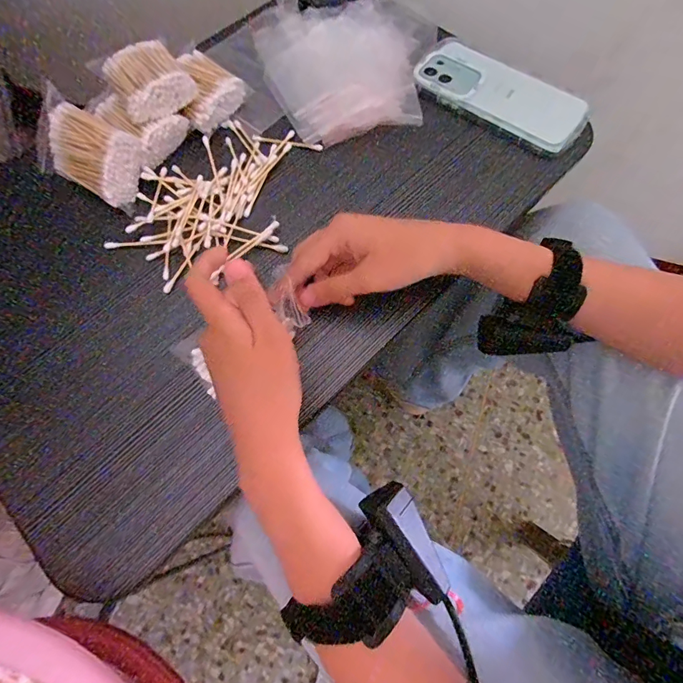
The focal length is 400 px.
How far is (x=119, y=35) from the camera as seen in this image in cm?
56.3

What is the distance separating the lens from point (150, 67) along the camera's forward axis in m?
0.351

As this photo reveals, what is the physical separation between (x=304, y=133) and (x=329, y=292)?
7.20 inches

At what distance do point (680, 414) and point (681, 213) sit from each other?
473 millimetres

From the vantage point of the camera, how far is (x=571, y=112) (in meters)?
0.381

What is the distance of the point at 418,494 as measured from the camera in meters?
0.740

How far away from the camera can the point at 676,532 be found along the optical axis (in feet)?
1.058

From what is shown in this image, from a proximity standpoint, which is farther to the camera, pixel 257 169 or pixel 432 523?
pixel 432 523

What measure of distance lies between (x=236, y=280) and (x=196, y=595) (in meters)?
0.671

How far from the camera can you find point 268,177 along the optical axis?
370 millimetres

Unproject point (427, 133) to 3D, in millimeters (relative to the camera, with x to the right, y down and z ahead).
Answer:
(81, -197, 383)

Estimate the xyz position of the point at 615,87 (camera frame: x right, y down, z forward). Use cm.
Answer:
(35.4, -32.8, 52.2)

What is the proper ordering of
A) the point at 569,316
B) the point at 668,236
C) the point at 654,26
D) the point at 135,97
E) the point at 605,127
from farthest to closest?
the point at 668,236
the point at 605,127
the point at 654,26
the point at 135,97
the point at 569,316

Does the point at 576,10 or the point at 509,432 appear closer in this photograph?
the point at 576,10

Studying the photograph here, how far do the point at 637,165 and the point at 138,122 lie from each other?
0.670 m

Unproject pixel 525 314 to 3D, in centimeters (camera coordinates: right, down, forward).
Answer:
(14.5, -2.1, 31.6)

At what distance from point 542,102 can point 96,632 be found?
23.18 inches

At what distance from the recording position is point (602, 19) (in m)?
0.464

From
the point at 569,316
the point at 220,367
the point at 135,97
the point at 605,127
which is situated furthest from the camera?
the point at 605,127

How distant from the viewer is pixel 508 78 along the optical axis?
395 mm

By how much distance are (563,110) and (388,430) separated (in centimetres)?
56.6

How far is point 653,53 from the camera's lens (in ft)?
1.552

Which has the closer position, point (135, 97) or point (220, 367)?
point (220, 367)
